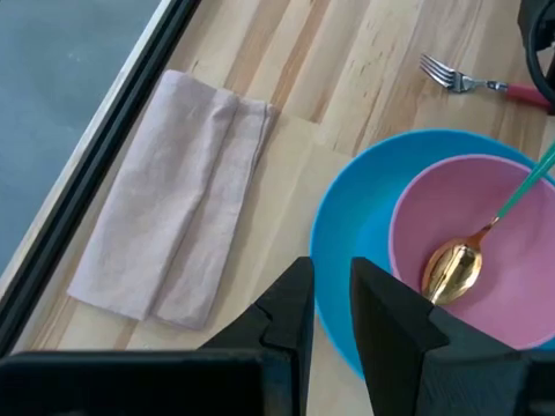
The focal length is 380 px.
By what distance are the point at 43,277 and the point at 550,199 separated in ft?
1.486

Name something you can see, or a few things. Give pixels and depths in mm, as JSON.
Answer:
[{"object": "fork", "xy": [474, 84], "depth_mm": 396}]

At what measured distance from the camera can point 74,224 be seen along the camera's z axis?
376mm

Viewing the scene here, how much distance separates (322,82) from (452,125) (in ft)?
0.486

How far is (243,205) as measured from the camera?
0.376m

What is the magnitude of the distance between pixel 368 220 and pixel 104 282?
0.822ft

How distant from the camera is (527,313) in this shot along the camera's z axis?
0.283m

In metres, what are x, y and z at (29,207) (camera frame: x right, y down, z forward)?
(-0.833, -0.001, 1.312)

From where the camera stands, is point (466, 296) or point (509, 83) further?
point (509, 83)

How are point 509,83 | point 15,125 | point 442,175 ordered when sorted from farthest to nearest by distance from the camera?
point 15,125, point 509,83, point 442,175

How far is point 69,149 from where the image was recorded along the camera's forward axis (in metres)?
1.355

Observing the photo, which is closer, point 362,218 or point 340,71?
point 362,218

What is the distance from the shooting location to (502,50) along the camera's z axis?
1.339ft

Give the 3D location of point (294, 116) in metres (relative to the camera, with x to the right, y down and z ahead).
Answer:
(0.018, -0.098, 0.401)

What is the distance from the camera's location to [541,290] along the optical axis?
28.6 centimetres

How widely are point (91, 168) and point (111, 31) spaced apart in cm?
134.4

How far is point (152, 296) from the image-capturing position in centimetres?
33.9

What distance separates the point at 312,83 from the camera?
410mm
